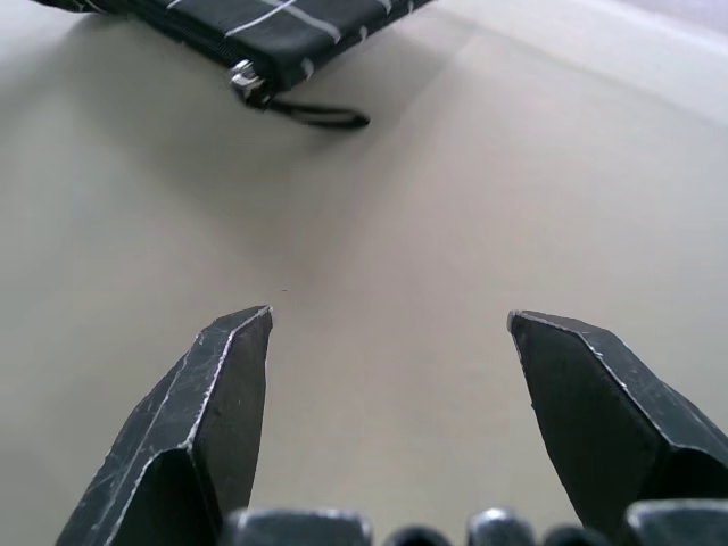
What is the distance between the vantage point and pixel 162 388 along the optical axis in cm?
6.5

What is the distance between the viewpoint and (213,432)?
0.06 m

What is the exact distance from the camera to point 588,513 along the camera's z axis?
0.07 metres

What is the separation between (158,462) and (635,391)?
0.07 metres

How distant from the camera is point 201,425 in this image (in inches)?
2.36

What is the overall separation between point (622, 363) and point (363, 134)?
0.17 meters

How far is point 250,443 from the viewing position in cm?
7.6

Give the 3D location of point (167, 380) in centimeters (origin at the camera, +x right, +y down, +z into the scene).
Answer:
(-2.8, 1.6, 6.6)

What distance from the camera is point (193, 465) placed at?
0.06 m

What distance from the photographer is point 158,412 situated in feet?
0.20

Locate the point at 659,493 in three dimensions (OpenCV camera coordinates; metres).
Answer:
(0.040, 0.029, 0.058)

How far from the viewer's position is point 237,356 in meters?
0.07

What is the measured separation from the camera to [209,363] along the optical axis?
2.72 inches

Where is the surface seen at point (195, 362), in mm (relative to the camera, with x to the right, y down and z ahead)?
(-25, 14, 69)
